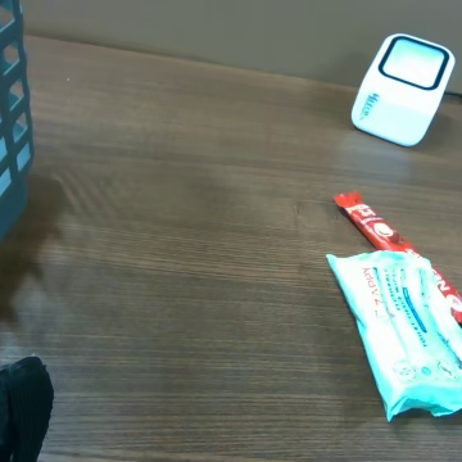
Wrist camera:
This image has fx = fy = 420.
How far is it from the fingertips to the pale blue packet? I need it in metres. No need to be exact. About 0.19m from the pale blue packet.
Robot, is the red stick pack under 0.6m from your finger tips? (Y/N) Y
